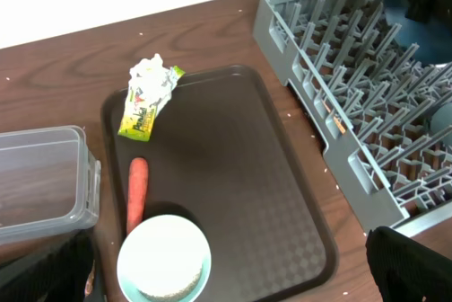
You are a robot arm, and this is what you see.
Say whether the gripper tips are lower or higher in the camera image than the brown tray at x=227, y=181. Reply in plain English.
In the camera image, the gripper tips appear lower than the brown tray at x=227, y=181.
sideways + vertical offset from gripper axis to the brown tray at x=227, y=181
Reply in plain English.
It's 0.6 centimetres left and 19.8 centimetres down.
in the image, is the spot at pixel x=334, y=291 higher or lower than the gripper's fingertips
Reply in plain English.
In the image, the spot at pixel x=334, y=291 appears lower than the gripper's fingertips.
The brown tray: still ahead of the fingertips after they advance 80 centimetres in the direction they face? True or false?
False
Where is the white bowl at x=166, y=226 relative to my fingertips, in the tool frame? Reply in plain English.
The gripper should go 8.9 centimetres left, 21.2 centimetres down and 23.8 centimetres forward.
